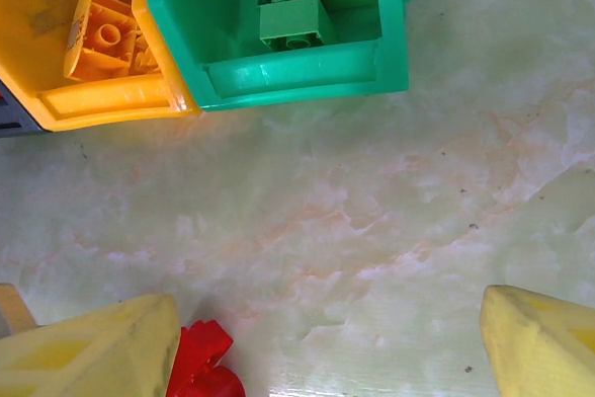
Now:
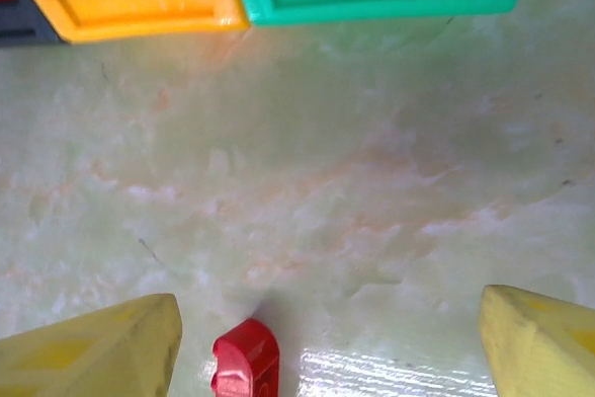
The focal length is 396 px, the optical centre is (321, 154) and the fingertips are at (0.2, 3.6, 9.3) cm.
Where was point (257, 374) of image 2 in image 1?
out of view
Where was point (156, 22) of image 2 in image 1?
[122, 112]
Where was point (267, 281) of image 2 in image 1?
[231, 330]
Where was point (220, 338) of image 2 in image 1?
[186, 385]
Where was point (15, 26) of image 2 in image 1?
[3, 121]
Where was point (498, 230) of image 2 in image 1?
[420, 270]
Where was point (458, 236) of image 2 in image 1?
[388, 278]
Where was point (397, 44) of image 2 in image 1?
[326, 117]
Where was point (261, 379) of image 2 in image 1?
out of view
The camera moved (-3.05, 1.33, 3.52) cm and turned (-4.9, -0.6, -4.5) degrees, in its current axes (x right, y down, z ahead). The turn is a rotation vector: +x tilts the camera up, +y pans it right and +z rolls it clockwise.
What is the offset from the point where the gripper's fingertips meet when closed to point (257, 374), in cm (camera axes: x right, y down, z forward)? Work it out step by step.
In image 1: out of view, so can't triangulate
Depth by eye ≈ 18.1 cm
Right of the camera ≈ -3.0 cm
Down from the camera ≈ 10.2 cm
From the fingertips = (right, down, depth) − fingertips = (-3.0, 10.2, 18.1) − (0.2, 3.6, 9.3) = (-3.2, 6.6, 8.8) cm
Between the fingers? no
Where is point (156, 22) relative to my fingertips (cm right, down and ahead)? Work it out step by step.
In image 1: (122, 112)
Lens distortion: small
With the camera's turn undone = (122, 112) rotated by (4.9, 0.6, 4.5) degrees = (130, 62)
Parallax in y = 62 − 22 = 40 px
Pixels from centre = 62 − 154 = -92 px
Depth = (focal length × move down − pixels from centre × move ahead) / parallax = (396 × 1.33 − (-92) × 3.52) / 40 = (526.68 − (-323.84)) / 40 = 850.52 / 40 = 21.3 cm
Right of the camera ≈ -9.0 cm
Down from the camera ≈ -7.2 cm
From the fingertips = (right, down, depth) − fingertips = (-9.0, -7.2, 21.3) − (0.2, 3.6, 9.3) = (-9.2, -10.8, 12.0) cm
Between the fingers? no
